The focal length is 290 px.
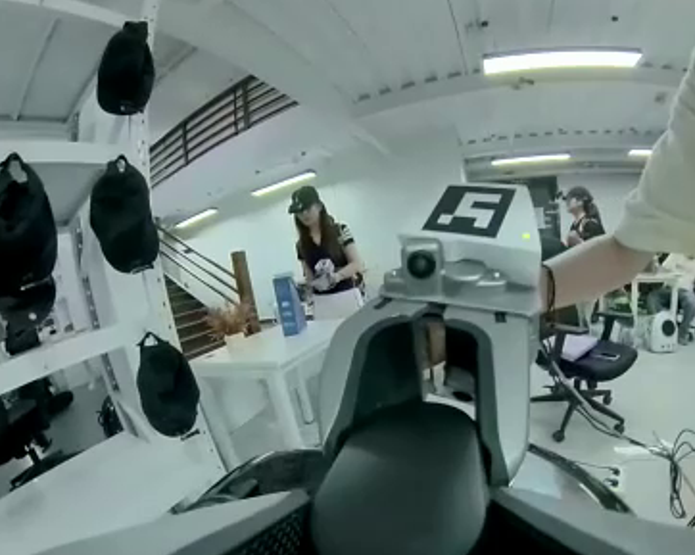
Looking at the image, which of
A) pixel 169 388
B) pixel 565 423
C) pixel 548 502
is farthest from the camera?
pixel 565 423

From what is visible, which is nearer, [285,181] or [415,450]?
[415,450]

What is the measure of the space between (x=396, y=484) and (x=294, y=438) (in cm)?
121.3

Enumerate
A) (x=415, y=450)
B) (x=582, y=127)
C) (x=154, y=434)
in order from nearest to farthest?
(x=415, y=450) < (x=154, y=434) < (x=582, y=127)

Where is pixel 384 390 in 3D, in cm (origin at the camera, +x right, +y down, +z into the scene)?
(2.1, 6.8, 16.3)

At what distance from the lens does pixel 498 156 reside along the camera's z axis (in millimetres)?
4272

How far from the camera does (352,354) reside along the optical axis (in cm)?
14.6

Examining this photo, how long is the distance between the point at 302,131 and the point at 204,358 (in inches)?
137.23

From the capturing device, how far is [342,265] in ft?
6.248

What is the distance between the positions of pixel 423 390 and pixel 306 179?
4920mm

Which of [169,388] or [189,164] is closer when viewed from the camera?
[169,388]

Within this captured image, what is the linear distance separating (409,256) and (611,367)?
1637mm

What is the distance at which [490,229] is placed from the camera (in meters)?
0.163

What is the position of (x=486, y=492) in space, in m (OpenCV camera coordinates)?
(0.048, 0.075, 0.075)

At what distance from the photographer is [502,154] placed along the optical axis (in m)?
4.242

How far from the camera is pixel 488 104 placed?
3.206 m

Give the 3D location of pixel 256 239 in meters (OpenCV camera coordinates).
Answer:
(-1.522, -0.664, 4.987)

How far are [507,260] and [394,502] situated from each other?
0.141 metres

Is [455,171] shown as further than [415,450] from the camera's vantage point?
Yes

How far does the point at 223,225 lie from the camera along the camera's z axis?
5.307 m

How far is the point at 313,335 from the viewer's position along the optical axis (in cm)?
149.0

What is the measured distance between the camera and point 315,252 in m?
1.893

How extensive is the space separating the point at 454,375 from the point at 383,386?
53mm
